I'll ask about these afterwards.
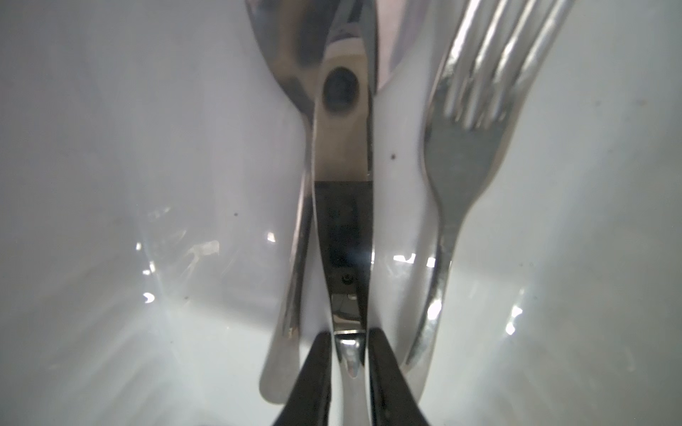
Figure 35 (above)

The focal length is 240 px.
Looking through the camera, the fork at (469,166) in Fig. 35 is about 6.7 cm away.
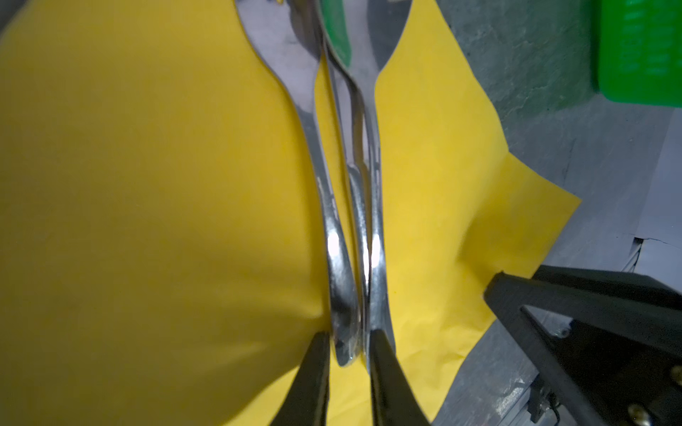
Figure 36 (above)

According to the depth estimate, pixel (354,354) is 10.2 cm from the camera.
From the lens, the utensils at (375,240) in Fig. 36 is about 9.2 cm away.
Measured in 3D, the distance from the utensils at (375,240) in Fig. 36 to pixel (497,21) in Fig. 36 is 11.1 cm.
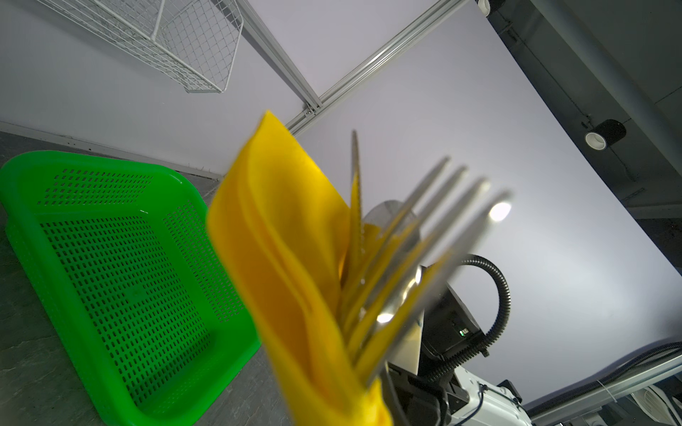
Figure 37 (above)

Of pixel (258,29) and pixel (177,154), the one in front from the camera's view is pixel (258,29).
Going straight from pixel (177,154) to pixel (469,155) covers 81.7 cm.
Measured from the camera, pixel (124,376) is 32.9 cm away.
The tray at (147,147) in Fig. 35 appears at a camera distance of 6.4 cm.
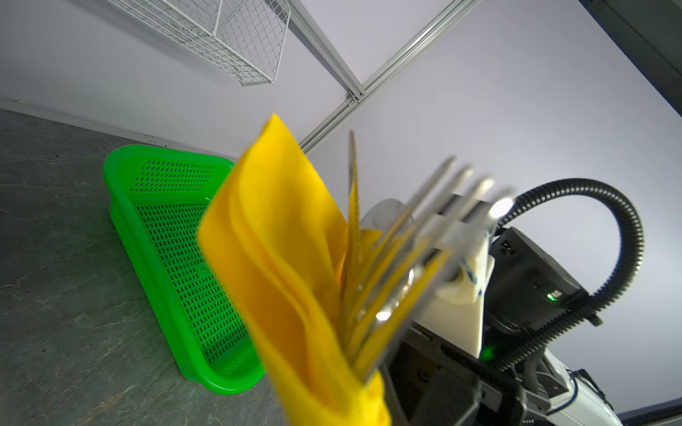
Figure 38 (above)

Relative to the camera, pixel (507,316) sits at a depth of 17.6 cm.
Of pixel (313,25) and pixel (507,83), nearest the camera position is pixel (313,25).
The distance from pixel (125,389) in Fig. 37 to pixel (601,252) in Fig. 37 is 99.5 cm.
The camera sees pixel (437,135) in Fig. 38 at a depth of 71.6 cm.
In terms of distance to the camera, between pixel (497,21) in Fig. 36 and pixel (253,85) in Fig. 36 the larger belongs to pixel (497,21) in Fig. 36.
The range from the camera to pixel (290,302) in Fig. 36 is 8.6 cm.
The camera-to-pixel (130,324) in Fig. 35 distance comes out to 8.2 cm.
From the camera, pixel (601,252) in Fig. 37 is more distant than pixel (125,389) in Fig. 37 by 38.4 cm.
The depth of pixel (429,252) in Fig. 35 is 7.8 cm.
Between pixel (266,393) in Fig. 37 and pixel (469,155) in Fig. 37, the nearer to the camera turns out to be pixel (266,393) in Fig. 37.
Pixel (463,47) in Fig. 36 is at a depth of 10.3 cm.
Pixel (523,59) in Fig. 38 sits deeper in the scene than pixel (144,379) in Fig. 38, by 32.2 cm.
